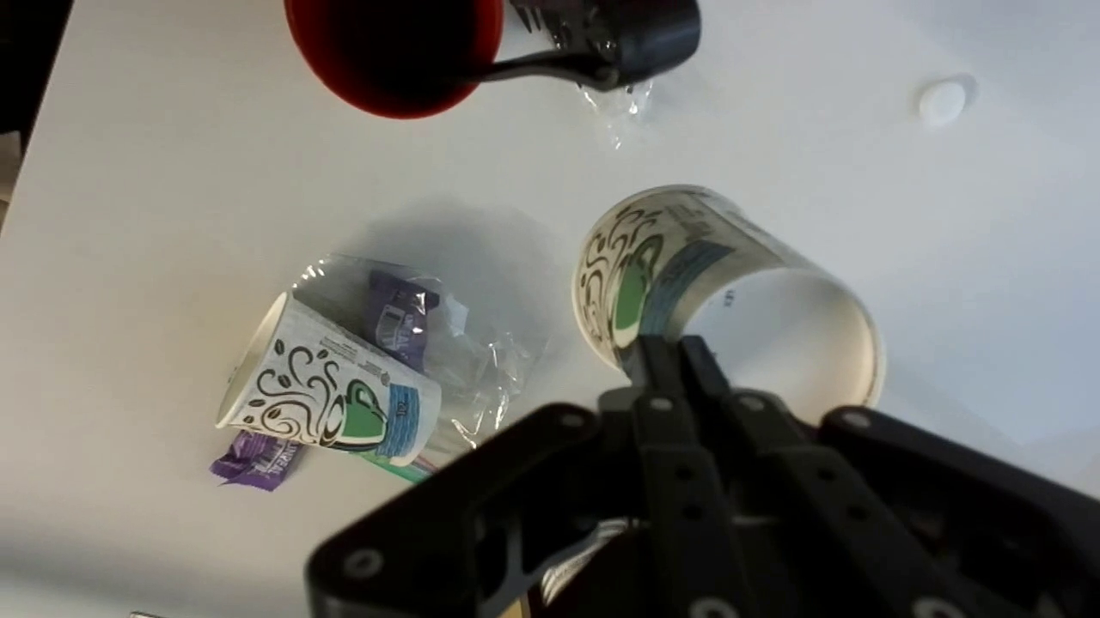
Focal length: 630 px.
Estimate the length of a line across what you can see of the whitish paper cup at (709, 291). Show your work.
Physical size ≈ 9.7 cm
Edges: (582, 254), (880, 341)
Apparent size = √((880 − 582)² + (341 − 254)²) = 310 px
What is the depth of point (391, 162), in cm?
39.0
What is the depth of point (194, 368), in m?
0.421
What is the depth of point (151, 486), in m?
0.450
